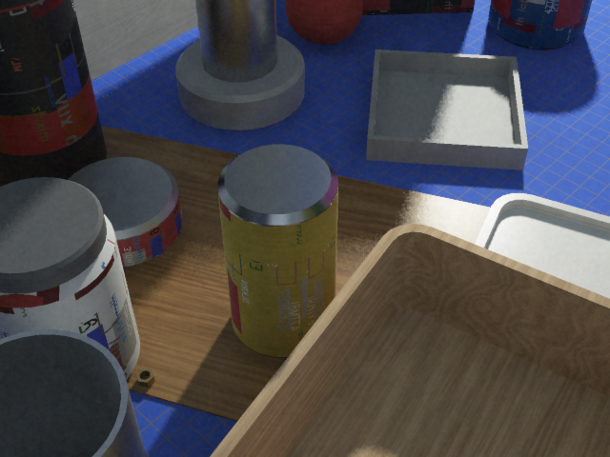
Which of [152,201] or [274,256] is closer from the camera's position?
[274,256]

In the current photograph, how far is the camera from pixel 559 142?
66.9 cm

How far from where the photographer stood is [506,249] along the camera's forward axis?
1.892 feet

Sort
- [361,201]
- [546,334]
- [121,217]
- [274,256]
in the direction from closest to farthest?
1. [274,256]
2. [546,334]
3. [121,217]
4. [361,201]

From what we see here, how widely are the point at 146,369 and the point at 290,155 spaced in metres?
0.159

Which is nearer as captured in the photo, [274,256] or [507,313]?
[274,256]

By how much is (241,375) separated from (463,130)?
291 millimetres

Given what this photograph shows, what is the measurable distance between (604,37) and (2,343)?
2.033 ft

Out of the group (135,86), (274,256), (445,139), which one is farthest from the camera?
(135,86)

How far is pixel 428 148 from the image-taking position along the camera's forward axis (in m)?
0.639

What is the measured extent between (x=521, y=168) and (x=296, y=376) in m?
0.301

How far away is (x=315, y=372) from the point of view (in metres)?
0.452

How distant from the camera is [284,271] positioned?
1.497ft

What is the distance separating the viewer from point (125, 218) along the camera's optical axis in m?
0.556

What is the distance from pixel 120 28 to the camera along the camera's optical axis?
1.170 meters

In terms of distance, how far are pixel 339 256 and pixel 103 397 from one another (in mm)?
212

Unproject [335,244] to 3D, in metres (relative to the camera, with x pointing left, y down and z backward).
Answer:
(-0.017, 0.009, -0.475)

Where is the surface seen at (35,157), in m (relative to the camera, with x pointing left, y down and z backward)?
(0.193, -0.051, -0.598)

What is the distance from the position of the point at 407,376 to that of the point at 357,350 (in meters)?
0.033

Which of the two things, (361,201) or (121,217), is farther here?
(361,201)

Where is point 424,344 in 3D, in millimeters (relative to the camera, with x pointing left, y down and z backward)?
(-75, 72, -519)

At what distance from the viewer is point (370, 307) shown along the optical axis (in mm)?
496

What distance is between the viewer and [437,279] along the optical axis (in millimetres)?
509
